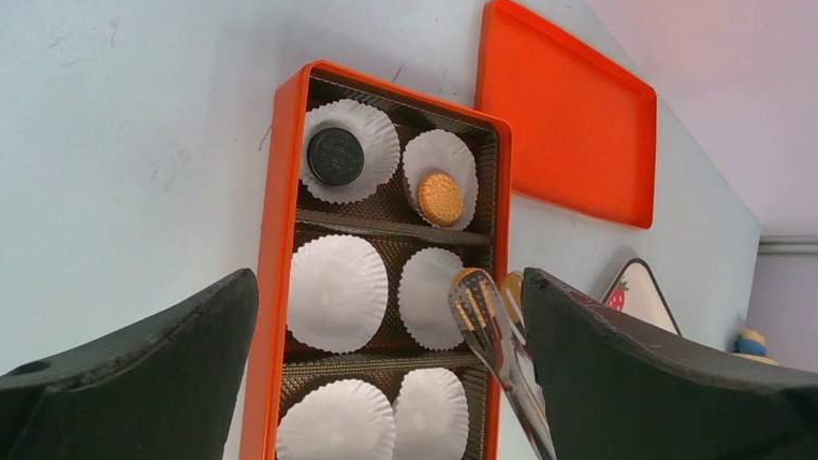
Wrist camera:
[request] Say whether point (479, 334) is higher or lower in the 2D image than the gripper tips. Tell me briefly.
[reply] Point (479, 334) is lower in the 2D image.
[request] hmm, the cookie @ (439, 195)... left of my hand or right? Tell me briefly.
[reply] Right, I think.
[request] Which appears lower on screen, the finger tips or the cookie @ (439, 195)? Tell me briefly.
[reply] In the shot, the finger tips appear lower than the cookie @ (439, 195).
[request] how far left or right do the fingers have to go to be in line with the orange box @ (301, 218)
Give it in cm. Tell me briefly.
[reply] Just about 6.1 centimetres to the left.
